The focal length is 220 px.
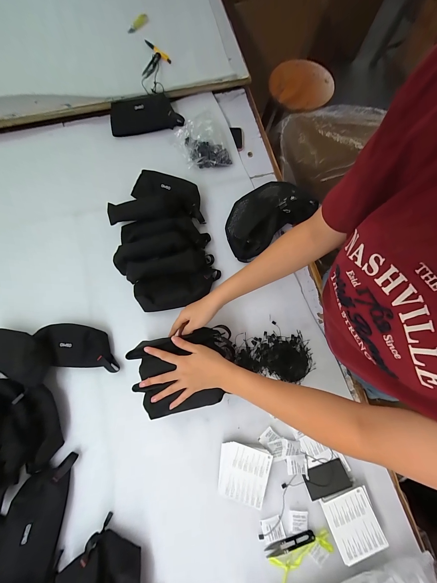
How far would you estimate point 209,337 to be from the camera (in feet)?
1.56

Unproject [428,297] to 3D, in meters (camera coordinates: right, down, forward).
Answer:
(0.192, 0.006, 0.203)

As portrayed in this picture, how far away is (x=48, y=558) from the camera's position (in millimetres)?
432

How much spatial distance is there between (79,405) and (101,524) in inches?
9.28

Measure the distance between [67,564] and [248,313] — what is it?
2.003 feet

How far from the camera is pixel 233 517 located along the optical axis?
46.2 cm

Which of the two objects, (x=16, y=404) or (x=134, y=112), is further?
(x=134, y=112)

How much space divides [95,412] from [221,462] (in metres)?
0.31

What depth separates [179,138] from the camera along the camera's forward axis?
646 millimetres

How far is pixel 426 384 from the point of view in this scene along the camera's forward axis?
0.699 ft

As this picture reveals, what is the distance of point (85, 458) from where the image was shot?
1.620 feet

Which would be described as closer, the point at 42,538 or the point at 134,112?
the point at 42,538

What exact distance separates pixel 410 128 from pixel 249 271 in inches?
10.57

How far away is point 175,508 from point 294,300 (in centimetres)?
53.1

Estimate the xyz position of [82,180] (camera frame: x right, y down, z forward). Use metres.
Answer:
(-0.462, -0.377, 0.758)

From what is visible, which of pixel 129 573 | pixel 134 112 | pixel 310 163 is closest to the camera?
pixel 129 573

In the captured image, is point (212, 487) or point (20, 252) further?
point (20, 252)

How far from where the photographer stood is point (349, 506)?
1.458ft

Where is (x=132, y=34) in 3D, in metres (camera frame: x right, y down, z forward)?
(-0.248, -0.743, 0.644)

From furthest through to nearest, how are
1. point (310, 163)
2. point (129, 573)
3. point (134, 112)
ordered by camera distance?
point (310, 163), point (134, 112), point (129, 573)

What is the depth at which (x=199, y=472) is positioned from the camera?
489 mm

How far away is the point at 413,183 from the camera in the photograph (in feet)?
0.64

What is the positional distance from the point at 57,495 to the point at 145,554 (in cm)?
21.5
